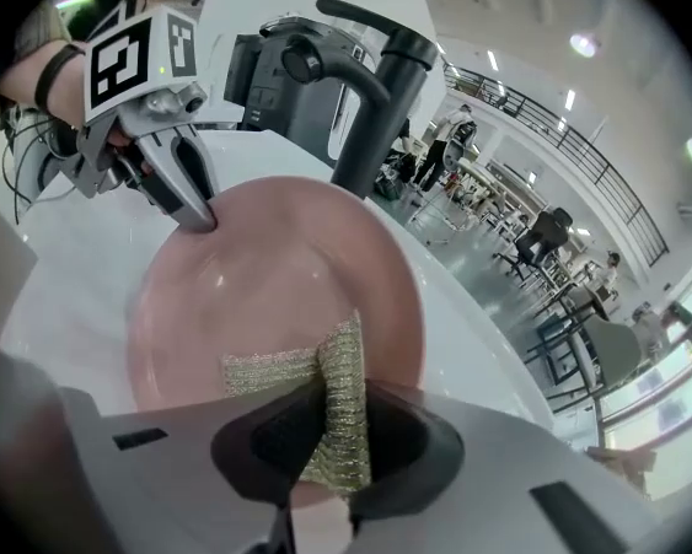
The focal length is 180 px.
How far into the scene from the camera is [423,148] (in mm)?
2844

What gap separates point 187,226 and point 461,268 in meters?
1.795

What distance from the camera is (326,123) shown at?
968 mm

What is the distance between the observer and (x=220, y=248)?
0.535ft

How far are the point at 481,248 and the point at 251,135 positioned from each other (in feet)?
9.406

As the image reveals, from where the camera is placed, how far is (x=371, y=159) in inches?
5.76

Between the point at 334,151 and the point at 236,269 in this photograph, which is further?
the point at 334,151

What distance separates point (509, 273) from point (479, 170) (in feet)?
5.804

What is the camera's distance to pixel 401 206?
1.865m

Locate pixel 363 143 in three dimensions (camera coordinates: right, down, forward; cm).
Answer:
(1.5, -11.2, 13.7)

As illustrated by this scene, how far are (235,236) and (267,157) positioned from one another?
0.192 meters

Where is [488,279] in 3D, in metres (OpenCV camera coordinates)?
(1.474, 0.008, 1.646)

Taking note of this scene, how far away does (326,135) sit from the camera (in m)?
1.039

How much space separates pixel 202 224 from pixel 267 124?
116.2 centimetres

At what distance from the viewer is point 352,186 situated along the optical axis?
164 mm

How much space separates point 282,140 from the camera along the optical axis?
0.321 meters

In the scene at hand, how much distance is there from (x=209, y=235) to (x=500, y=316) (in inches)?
73.01

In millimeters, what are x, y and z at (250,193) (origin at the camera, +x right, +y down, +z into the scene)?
(-86, -77, 149)

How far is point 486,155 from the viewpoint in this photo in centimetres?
351.3
